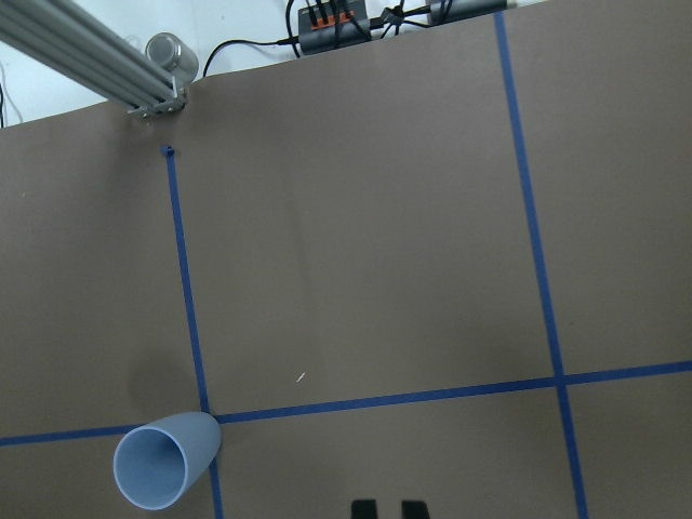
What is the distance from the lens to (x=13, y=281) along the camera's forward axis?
64.1 cm

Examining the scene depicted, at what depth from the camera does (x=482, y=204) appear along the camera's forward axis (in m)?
0.539

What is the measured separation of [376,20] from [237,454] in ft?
1.827

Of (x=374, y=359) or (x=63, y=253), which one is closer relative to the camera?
(x=374, y=359)

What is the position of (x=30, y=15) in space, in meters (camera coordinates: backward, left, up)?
(-0.374, 0.238, 0.183)

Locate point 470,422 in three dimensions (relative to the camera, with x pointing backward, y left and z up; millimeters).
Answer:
(-531, -131, -175)

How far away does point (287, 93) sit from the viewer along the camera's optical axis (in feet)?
1.919

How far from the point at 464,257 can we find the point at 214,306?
293 mm

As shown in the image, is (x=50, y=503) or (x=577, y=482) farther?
(x=50, y=503)

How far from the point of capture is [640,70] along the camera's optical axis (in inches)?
20.30

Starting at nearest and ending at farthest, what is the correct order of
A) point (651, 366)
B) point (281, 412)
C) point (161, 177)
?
point (651, 366) → point (281, 412) → point (161, 177)

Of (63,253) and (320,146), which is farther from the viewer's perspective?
(63,253)

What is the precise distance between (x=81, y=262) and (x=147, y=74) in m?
0.253

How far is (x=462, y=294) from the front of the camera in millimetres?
539

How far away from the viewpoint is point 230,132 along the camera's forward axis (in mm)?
595

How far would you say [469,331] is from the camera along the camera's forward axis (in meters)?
0.535

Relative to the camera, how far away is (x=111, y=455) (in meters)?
0.605

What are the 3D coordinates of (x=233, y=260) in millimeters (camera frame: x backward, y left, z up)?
(-588, 134, -2)

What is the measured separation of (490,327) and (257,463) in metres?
0.304

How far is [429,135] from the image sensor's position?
55.2 cm

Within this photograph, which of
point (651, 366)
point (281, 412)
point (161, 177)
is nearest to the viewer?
point (651, 366)

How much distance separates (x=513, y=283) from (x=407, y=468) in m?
0.230

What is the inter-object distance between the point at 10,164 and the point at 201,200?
10.82 inches
